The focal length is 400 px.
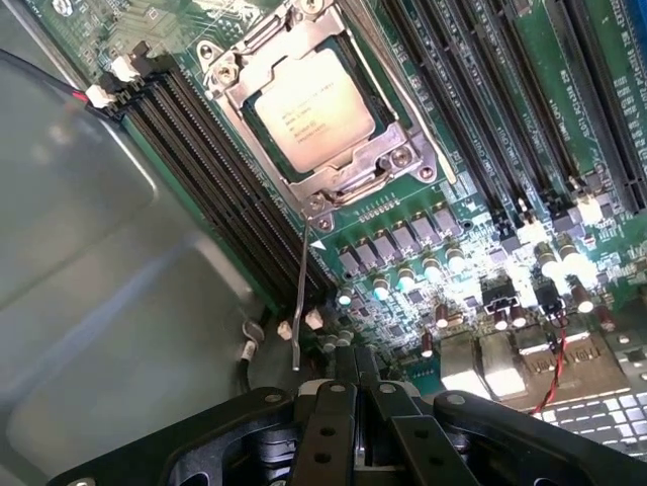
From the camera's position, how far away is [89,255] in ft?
0.540

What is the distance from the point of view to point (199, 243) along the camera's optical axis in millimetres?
223

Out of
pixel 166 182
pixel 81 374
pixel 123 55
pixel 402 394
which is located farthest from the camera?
pixel 166 182

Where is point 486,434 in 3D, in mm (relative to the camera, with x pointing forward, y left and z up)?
(92, -38, -44)

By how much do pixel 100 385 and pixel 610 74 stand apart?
219mm

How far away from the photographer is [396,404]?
0.329ft

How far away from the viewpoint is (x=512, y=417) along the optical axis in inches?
3.64

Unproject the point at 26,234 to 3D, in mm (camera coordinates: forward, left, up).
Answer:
(147, 111, 5)

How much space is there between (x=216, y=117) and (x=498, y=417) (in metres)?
0.168

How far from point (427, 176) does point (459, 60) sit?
0.049 metres

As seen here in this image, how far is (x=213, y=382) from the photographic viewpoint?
0.646 feet

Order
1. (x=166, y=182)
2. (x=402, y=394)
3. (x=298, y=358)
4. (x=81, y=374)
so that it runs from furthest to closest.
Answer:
(x=298, y=358), (x=166, y=182), (x=81, y=374), (x=402, y=394)

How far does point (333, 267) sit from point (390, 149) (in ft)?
0.248

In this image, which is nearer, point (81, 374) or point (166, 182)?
point (81, 374)

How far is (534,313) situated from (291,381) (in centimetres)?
13.8

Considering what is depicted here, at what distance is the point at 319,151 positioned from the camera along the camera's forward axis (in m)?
0.177

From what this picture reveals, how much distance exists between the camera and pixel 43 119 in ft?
0.560

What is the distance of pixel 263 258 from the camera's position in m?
0.221

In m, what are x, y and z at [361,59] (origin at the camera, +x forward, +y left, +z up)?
(0.156, -0.015, 0.074)

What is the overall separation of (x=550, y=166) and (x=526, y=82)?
0.118 feet

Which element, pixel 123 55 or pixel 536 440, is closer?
pixel 536 440

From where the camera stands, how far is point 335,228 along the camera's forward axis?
205mm

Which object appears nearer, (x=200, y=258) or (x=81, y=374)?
(x=81, y=374)
